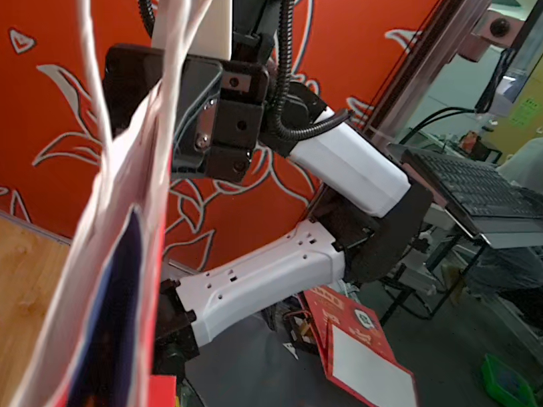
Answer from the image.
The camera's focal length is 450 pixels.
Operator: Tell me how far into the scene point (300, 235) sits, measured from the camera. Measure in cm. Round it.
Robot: 57 cm
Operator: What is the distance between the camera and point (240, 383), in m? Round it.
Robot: 0.70 m
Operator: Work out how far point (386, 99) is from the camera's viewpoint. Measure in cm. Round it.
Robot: 77 cm
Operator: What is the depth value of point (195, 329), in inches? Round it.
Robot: 20 in
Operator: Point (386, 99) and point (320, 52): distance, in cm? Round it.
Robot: 12 cm
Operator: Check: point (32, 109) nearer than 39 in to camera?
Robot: yes
